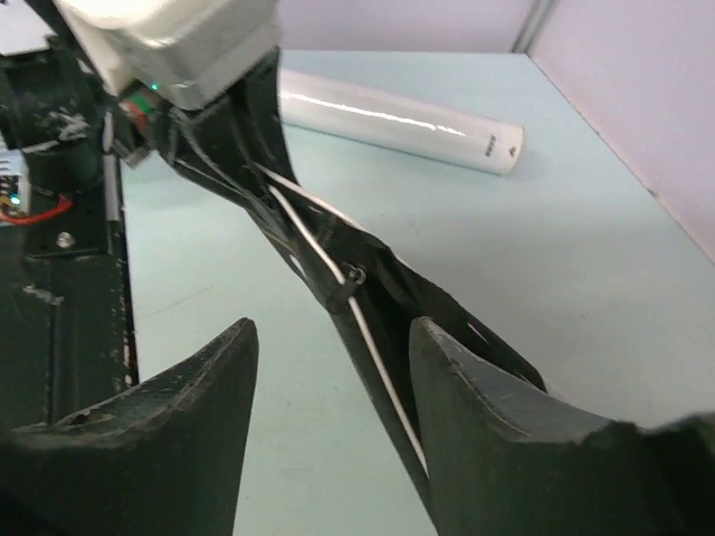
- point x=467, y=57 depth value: 83cm
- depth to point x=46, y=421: 35cm
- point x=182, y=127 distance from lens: 18cm
